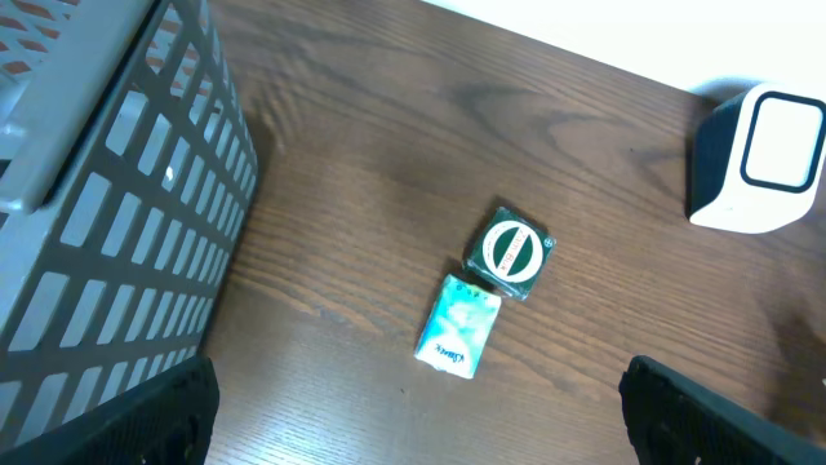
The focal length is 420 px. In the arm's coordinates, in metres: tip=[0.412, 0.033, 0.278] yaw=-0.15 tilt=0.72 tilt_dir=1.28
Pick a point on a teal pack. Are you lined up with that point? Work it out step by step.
Teal pack: pixel (466, 308)
Spot straight below the gripper: (373, 353)
Offset right in the picture ≈ 0.076 m
Offset up in the picture ≈ 0.039 m
Picture right, in the arm's axes = (cos(yaw), sin(yaw)) = (cos(-0.15), sin(-0.15)) = (0.989, -0.149)
Picture up, in the arm's axes = (-sin(yaw), cos(yaw)) = (0.149, 0.989)
Move = offset right * picture right + offset up * picture up = 0.076 * (0.989, -0.149) + 0.039 * (0.149, 0.989) = (0.081, 0.027) m
Target = tip + move = (0.412, 0.033) + (0.081, 0.027) = (0.493, 0.060) m
Distance to move = sqrt(0.081^2 + 0.027^2) = 0.085 m
Lined up (within 0.02 m)? 0.085 >= 0.02, so no
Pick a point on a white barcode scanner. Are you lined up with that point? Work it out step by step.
White barcode scanner: pixel (758, 140)
Spot straight below the gripper: (373, 353)
Offset right in the picture ≈ 0.333 m
Offset up in the picture ≈ 0.186 m
Picture right, in the arm's axes = (cos(yaw), sin(yaw)) = (cos(-0.15), sin(-0.15)) = (0.989, -0.149)
Picture up, in the arm's axes = (-sin(yaw), cos(yaw)) = (0.149, 0.989)
Move = offset right * picture right + offset up * picture up = 0.333 * (0.989, -0.149) + 0.186 * (0.149, 0.989) = (0.357, 0.134) m
Target = tip + move = (0.412, 0.033) + (0.357, 0.134) = (0.769, 0.167) m
Distance to move = sqrt(0.357^2 + 0.134^2) = 0.381 m
Lined up (within 0.02 m)? 0.381 >= 0.02, so no
